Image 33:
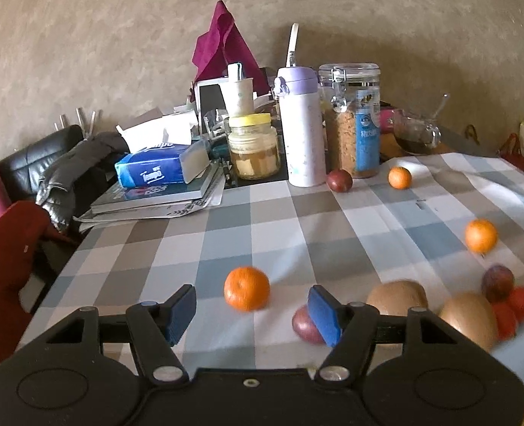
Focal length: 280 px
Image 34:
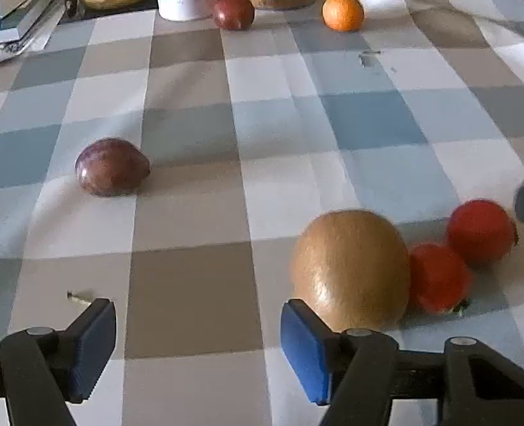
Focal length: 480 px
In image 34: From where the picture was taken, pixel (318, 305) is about 19.4 centimeters away.
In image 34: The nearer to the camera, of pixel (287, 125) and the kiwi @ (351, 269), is the kiwi @ (351, 269).
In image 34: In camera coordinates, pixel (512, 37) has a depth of 40.3 centimeters.
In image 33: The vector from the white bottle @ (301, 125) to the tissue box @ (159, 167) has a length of 25.9 centimeters.
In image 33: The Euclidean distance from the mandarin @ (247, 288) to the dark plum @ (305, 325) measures 6.2 centimeters.
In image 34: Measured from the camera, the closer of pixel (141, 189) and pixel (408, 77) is pixel (141, 189).
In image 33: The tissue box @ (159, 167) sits 48.1 centimeters from the camera.
